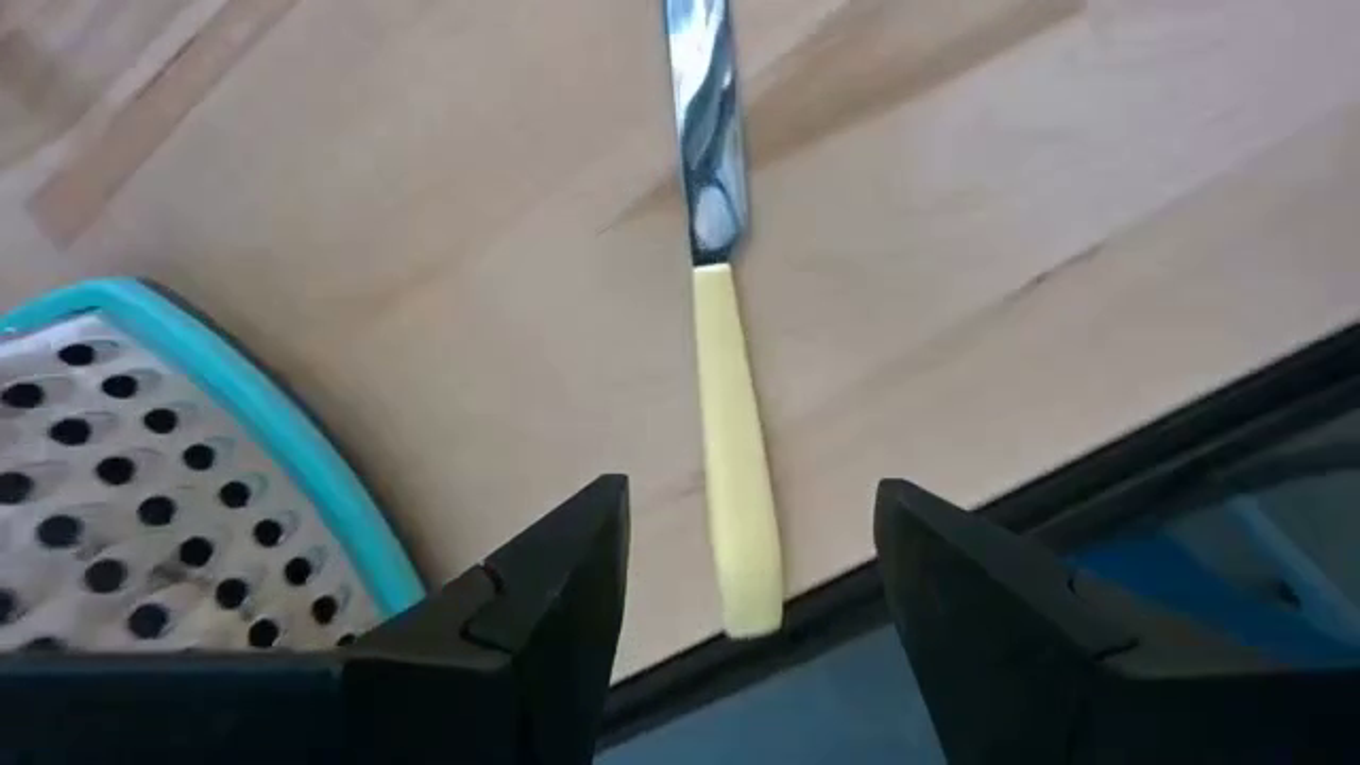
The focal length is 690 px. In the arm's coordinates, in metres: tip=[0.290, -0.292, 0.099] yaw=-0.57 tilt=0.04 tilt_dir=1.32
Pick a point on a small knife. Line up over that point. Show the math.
Small knife: at (732, 426)
Spot straight below the gripper: (727, 369)
Offset right in the picture ~ 0.002 m
Offset up in the picture ~ -0.016 m
Picture right, in the arm's axes = (cos(yaw), sin(yaw)) = (cos(-0.57), sin(-0.57)) = (0.842, -0.540)
Picture up, in the arm's axes = (-sin(yaw), cos(yaw)) = (0.540, 0.842)
Move = offset right * picture right + offset up * picture up = 0.002 * (0.842, -0.540) + (-0.016) * (0.540, 0.842) = (-0.007, -0.015) m
Target = tip + move = (0.290, -0.292) + (-0.007, -0.015) = (0.283, -0.307) m
Distance to move = sqrt((-0.007)**2 + (-0.015)**2) = 0.017 m
Lined up already (within 0.02 m)? 0.017 < 0.02, so yes
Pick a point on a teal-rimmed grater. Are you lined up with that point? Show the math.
Teal-rimmed grater: at (147, 460)
Spot straight below the gripper: (727, 369)
Offset right in the picture ~ -0.139 m
Offset up in the picture ~ -0.013 m
Picture right, in the arm's axes = (cos(yaw), sin(yaw)) = (cos(-0.57), sin(-0.57)) = (0.842, -0.540)
Picture up, in the arm's axes = (-sin(yaw), cos(yaw)) = (0.540, 0.842)
Move = offset right * picture right + offset up * picture up = -0.139 * (0.842, -0.540) + (-0.013) * (0.540, 0.842) = (-0.124, 0.064) m
Target = tip + move = (0.290, -0.292) + (-0.124, 0.064) = (0.166, -0.228) m
Distance to move = sqrt((-0.124)**2 + 0.064**2) = 0.140 m
Lined up (within 0.02 m)? 0.140 >= 0.02, so no
